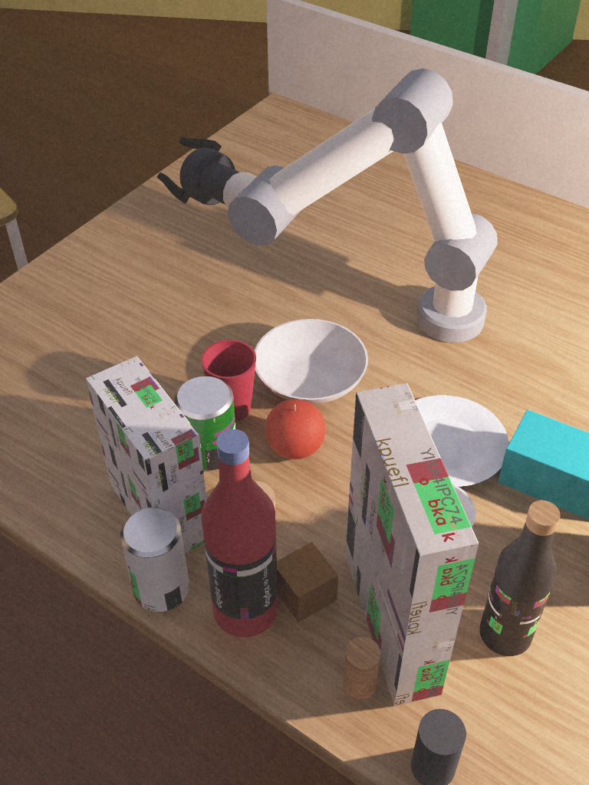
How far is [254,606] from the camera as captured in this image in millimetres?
1030

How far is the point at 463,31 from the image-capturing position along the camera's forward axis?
3647 mm

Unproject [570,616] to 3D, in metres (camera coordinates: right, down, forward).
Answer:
(0.319, 0.260, 1.091)

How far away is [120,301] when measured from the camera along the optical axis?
1.47 metres

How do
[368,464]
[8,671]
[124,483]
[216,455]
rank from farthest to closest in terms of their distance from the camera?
[8,671], [216,455], [124,483], [368,464]

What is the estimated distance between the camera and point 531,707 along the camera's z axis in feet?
3.33

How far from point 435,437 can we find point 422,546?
0.47 metres

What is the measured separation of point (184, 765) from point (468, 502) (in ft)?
3.43

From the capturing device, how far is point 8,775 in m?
1.82

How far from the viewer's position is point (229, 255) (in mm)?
1548

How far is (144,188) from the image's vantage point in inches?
66.11

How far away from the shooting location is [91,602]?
6.820 ft

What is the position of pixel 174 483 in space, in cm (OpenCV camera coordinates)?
(-13.4, 10.1, 105.0)

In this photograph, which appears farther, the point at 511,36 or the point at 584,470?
the point at 511,36

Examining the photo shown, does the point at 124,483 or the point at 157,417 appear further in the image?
the point at 124,483

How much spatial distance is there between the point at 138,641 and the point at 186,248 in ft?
2.98

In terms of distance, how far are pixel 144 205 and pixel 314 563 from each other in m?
0.82
